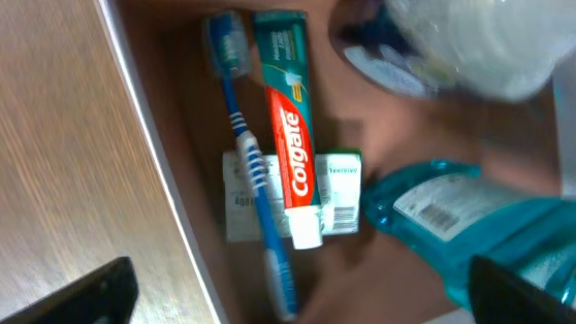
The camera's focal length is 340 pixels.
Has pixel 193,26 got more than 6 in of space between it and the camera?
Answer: yes
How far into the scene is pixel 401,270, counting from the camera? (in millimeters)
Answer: I'd estimate 224 mm.
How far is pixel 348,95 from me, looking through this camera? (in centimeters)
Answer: It's roughly 23.1 cm from the lens.
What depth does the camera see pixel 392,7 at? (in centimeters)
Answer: Roughly 13.3 cm from the viewpoint.
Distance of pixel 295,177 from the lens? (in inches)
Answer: Maybe 7.6 in.
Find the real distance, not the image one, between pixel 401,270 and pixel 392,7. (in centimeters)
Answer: approx 16.6 cm
